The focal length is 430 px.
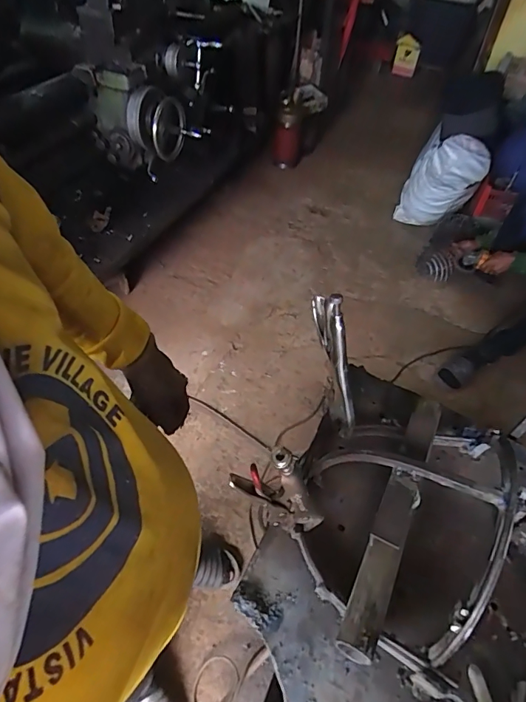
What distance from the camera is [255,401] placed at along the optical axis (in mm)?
1616

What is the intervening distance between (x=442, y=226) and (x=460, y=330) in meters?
0.741

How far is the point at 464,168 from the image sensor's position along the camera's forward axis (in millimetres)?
2237

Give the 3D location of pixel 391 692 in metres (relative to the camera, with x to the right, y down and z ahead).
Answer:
(0.113, 0.298, 0.380)

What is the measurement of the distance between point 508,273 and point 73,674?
2.034m

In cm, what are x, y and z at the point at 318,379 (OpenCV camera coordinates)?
(21.3, 11.0, 168.4)

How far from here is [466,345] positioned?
1763mm

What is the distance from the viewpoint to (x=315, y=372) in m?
1.710

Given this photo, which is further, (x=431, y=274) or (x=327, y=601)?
(x=431, y=274)

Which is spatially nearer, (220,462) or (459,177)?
(220,462)

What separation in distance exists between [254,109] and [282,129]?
0.297 metres

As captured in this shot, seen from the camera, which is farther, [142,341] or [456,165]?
[456,165]

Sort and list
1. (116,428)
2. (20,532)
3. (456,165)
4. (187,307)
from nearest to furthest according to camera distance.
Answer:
1. (20,532)
2. (116,428)
3. (187,307)
4. (456,165)

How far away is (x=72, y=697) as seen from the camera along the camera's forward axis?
23.6cm

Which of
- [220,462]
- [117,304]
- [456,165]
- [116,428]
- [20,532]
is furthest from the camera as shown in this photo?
[456,165]

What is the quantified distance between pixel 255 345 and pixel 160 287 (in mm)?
545

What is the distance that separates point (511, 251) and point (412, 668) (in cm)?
183.5

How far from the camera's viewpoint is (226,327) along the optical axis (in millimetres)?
1841

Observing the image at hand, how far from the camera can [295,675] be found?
0.380 m

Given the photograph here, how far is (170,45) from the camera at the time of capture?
4.479ft

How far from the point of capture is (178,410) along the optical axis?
0.641 m

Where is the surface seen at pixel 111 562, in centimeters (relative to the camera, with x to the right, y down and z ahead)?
(-9.4, 13.1, 27.0)

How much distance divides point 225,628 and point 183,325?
1.150m
